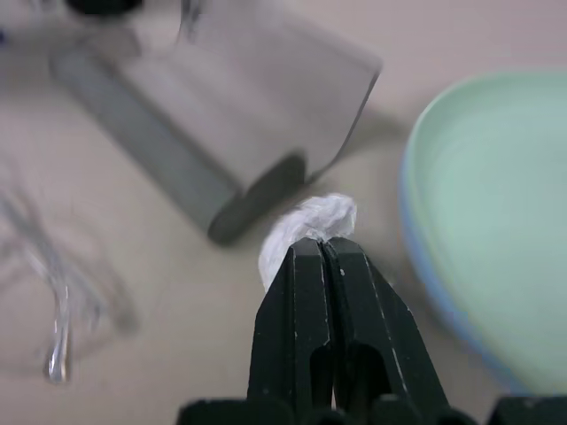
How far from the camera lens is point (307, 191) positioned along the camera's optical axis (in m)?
0.181

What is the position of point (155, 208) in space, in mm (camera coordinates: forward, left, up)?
(172, 62, 2)

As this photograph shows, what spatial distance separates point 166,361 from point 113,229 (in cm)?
6.8

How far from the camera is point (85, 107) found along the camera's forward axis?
0.208 meters

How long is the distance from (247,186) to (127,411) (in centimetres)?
9.7

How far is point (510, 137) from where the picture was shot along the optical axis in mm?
199

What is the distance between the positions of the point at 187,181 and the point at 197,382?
8.8 cm

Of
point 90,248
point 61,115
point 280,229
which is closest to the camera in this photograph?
point 280,229

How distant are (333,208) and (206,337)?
0.072 m

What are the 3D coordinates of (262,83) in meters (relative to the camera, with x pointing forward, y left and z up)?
(0.225, 0.011, 0.083)

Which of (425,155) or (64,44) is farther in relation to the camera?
(64,44)

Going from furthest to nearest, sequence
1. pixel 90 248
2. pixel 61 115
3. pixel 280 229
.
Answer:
pixel 61 115, pixel 90 248, pixel 280 229

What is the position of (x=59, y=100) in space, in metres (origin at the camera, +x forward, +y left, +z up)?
(0.210, 0.134, 0.068)

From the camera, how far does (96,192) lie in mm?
175

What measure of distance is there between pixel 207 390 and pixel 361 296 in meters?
0.087

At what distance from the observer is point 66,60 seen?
0.227 metres

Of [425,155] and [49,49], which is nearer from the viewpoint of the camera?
[425,155]

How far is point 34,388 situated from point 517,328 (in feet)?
0.612

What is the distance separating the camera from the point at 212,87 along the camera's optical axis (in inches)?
8.76

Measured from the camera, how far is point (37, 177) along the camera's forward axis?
178 mm

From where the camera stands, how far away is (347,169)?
18.8 centimetres

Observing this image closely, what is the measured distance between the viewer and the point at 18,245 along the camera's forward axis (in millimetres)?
156

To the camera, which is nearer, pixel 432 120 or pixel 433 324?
pixel 433 324
